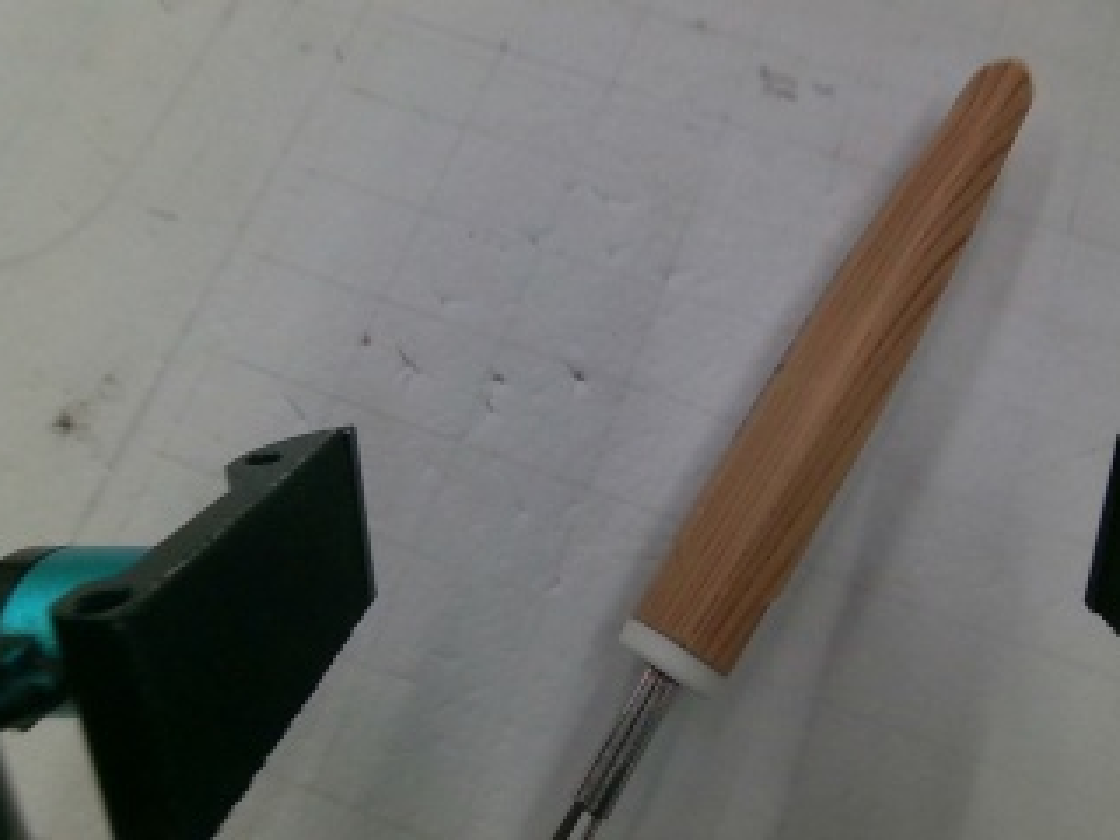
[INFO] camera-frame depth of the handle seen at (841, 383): 11.9 cm
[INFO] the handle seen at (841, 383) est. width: 1.7 cm
